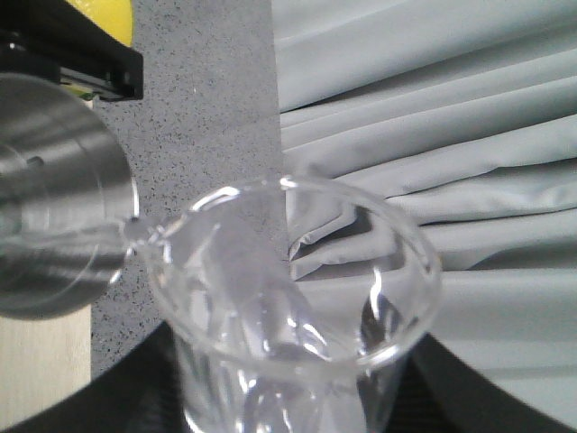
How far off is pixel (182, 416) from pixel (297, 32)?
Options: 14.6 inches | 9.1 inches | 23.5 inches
23.5 inches
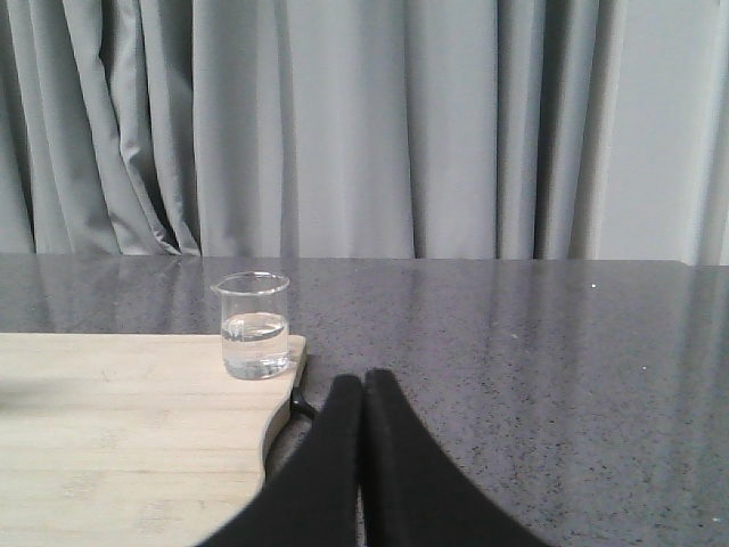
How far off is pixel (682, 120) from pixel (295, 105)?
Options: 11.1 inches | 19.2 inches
19.2 inches
